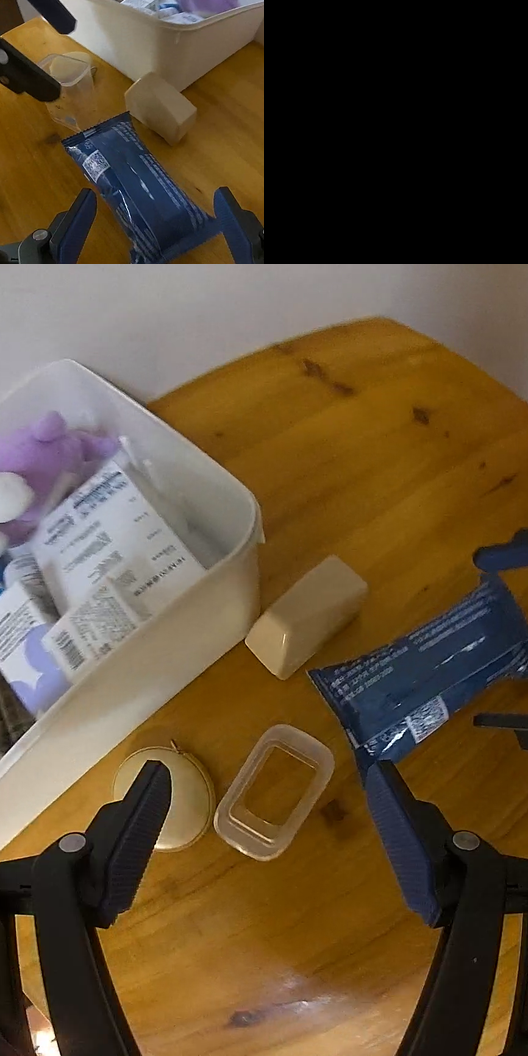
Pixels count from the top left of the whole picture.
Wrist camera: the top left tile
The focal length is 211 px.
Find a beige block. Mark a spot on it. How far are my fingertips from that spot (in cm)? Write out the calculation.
Where the fingertips would meet: pixel (154, 190), depth: about 12.9 cm
Beige block: pixel (160, 107), depth: about 16.0 cm
Forward = object depth - fingertip depth = 16.0 - 12.9 = 3.1 cm
Right of the fingertips: about 0.5 cm
Down from the fingertips: about -5.6 cm
Distance = sqrt(forward^2 + right^2 + down^2) = sqrt(3.1^2 + 0.5^2 + (-5.6)^2) = 6.4 cm
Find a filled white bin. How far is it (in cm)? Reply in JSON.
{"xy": [171, 44], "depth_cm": 14.8}
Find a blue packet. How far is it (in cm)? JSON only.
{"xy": [132, 188], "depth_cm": 13.1}
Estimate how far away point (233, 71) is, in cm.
23.6
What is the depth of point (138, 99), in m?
0.170
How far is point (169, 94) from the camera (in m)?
0.162
